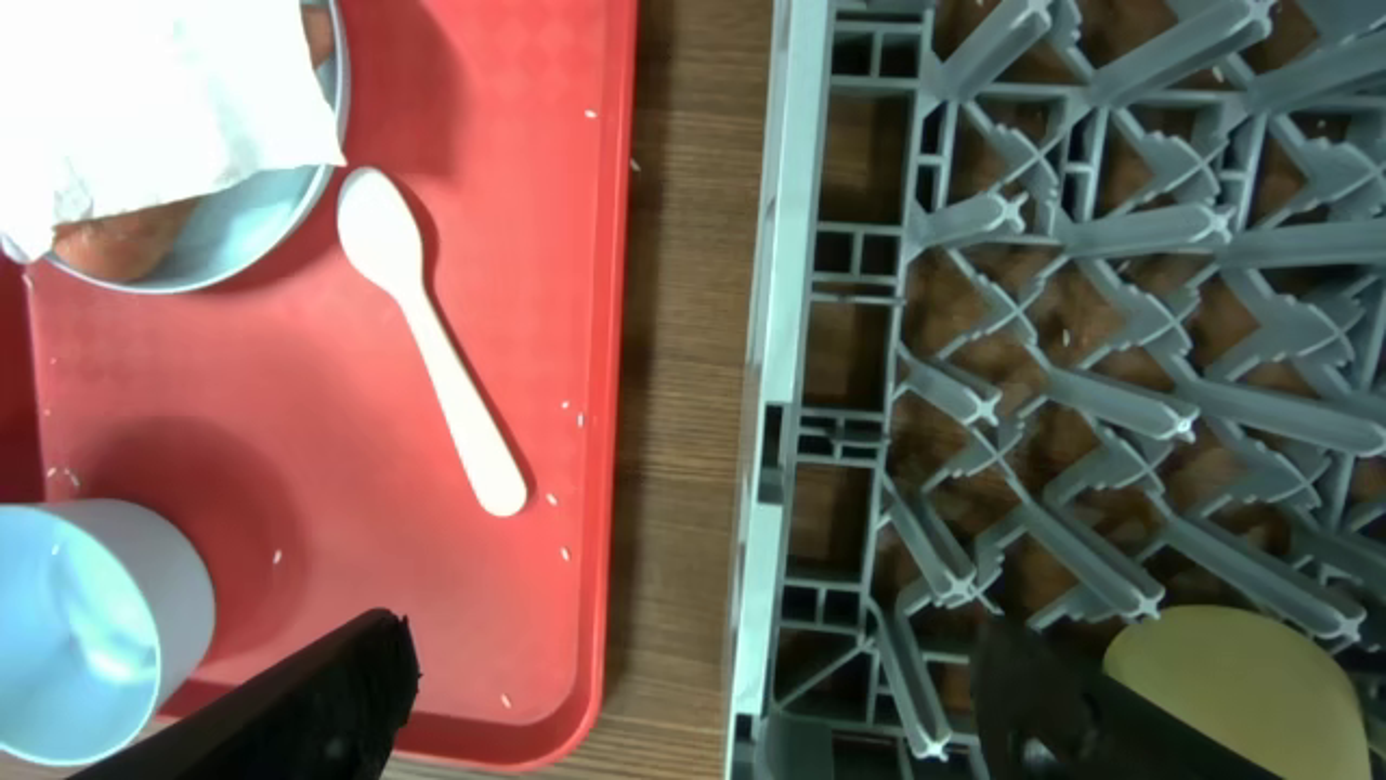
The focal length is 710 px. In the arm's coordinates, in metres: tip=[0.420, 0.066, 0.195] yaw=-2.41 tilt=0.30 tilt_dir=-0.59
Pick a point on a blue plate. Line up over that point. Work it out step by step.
Blue plate: at (206, 241)
Spot straight below the gripper: (726, 402)
Error right in the image ~ -0.222 m
Error up in the image ~ 0.068 m
Image right, in the arm's axes = (cos(yaw), sin(yaw)) = (cos(-2.41), sin(-2.41)) = (-0.744, -0.668)
Image up, in the arm's axes = (-sin(yaw), cos(yaw)) = (0.668, -0.744)
Move = error right * image right + error up * image up = -0.222 * (-0.744, -0.668) + 0.068 * (0.668, -0.744) = (0.211, 0.098) m
Goal = tip + move = (0.420, 0.066) + (0.211, 0.098) = (0.631, 0.164) m
Distance to move = sqrt(0.211**2 + 0.098**2) = 0.233 m
Lined up before moving (within 0.02 m)? 0.233 >= 0.02, so no
